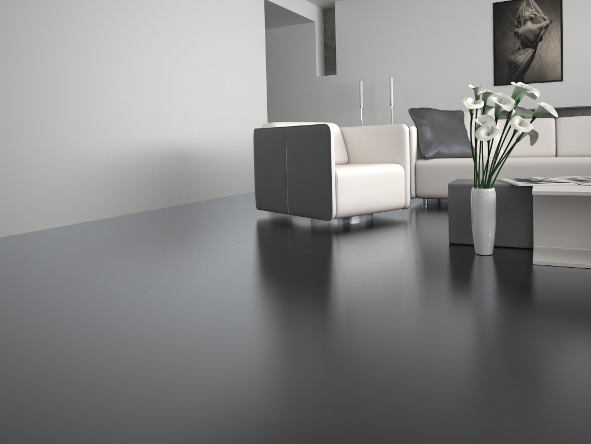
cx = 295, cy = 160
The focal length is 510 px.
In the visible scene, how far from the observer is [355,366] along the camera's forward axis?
124 centimetres

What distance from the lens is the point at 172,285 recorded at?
78.7 inches

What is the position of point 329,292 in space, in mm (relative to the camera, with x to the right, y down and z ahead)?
(125, 478, 1853)

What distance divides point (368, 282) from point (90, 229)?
220 cm

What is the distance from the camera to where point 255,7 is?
5875 mm

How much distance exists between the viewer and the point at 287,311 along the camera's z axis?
5.43 feet

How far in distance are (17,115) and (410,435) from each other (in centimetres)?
322

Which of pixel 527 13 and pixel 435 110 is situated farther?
pixel 527 13

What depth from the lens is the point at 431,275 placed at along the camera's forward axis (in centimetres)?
204

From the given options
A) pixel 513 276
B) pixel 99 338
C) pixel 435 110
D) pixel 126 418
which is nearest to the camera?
pixel 126 418

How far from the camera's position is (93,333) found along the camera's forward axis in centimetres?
150

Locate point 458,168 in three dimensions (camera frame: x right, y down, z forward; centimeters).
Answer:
(130, 6, 405)

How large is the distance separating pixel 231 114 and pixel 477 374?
14.8 feet

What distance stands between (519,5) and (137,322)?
5.91 metres

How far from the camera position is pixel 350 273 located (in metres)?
2.11

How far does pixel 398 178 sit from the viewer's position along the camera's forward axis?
3.53 metres

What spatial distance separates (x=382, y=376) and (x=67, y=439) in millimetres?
671

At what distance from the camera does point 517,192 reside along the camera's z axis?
2481 mm

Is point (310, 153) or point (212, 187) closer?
point (310, 153)

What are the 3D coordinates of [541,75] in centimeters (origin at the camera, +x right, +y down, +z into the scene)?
(287, -100, 594)

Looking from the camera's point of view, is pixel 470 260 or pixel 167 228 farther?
pixel 167 228

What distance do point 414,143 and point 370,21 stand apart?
3197 millimetres

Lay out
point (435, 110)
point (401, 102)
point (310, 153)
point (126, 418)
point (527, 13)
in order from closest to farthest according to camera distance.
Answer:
point (126, 418) → point (310, 153) → point (435, 110) → point (527, 13) → point (401, 102)
